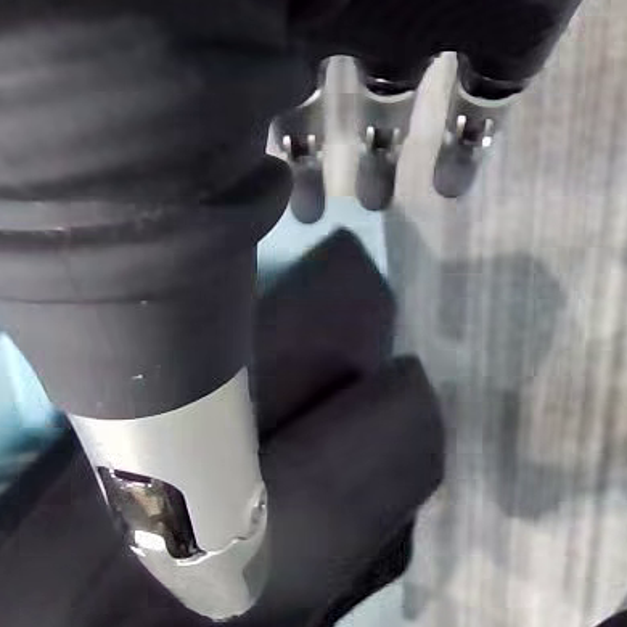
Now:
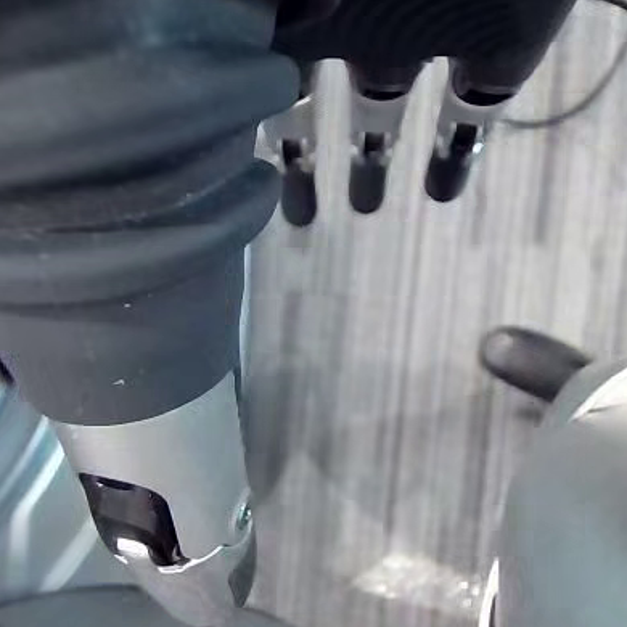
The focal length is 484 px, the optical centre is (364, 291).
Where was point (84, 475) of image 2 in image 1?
on the gripper
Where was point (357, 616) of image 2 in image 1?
out of view
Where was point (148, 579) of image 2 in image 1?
on the gripper
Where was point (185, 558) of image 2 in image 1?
on the gripper
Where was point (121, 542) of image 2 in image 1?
on the gripper
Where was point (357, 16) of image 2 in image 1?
on the gripper
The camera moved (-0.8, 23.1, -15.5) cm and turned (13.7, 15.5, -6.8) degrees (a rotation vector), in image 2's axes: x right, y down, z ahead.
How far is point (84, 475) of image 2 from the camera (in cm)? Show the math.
Same point in image 1: it moves with the camera, so can't triangulate
Depth by eye: about 5.6 cm
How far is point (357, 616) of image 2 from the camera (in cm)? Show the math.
Same point in image 1: out of view, so can't triangulate
Depth by eye: about 61.0 cm
